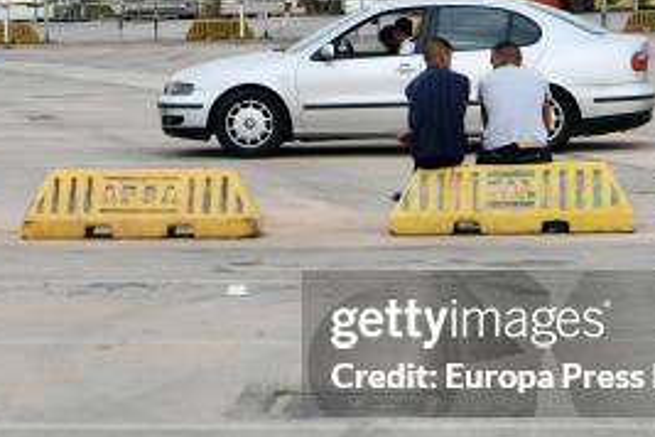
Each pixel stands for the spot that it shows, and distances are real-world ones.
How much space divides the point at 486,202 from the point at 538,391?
6.47 meters

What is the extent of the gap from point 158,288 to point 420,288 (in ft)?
5.50

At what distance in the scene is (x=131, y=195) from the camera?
18525 mm

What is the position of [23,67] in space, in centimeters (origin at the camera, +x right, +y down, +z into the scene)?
(-505, -251, 4242)

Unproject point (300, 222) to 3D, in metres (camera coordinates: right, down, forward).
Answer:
(-0.20, 0.03, 18.95)

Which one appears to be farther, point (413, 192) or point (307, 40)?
point (307, 40)

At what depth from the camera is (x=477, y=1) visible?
23.6 metres

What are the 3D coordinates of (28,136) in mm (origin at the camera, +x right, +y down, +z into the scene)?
(-3215, -883, 27467)

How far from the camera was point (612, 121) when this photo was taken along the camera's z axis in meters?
23.8

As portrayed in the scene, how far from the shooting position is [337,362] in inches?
499

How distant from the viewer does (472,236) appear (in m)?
18.0

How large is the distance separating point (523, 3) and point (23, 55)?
78.7ft

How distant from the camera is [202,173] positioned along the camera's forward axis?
18.4m

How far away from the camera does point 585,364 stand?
40.4ft

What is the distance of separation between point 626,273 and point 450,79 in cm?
255

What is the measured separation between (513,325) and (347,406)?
2.48 metres

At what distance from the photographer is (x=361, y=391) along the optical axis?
1170 cm

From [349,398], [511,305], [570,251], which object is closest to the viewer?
[349,398]

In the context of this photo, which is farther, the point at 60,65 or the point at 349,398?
the point at 60,65

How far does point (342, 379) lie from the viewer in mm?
12096

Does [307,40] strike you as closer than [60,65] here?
Yes

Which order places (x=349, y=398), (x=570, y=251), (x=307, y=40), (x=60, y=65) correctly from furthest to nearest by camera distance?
1. (x=60, y=65)
2. (x=307, y=40)
3. (x=570, y=251)
4. (x=349, y=398)

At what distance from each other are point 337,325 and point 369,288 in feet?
3.47
